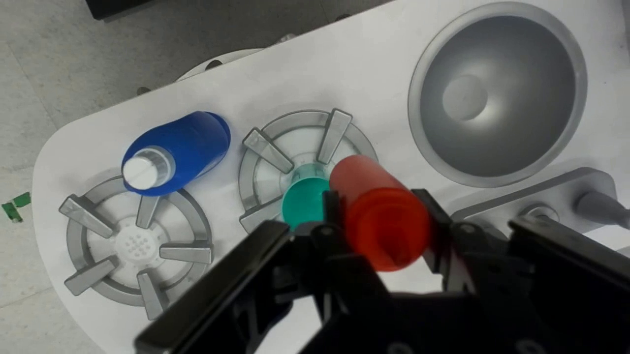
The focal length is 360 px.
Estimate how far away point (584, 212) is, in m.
0.312
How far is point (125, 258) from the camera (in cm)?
33.8
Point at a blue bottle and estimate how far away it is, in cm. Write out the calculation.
Location: (180, 149)
Edges: (161, 125), (189, 181)
Size in pixels = sqrt((189 - 161)**2 + (181 - 125)**2) = 63 px
True size ~ 4.1 cm
Depth = focal length * true size / size in pixels = 360 * 4.1 / 63 = 23.4 cm
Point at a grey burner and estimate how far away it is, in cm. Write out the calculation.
Location: (309, 136)
Edges: (239, 187), (351, 123)
Size in pixels = sqrt((351 - 239)**2 + (187 - 123)**2) = 129 px
True size ~ 11.6 cm
Depth = focal length * true size / size in pixels = 360 * 11.6 / 129 = 32.4 cm
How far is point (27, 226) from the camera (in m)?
0.806
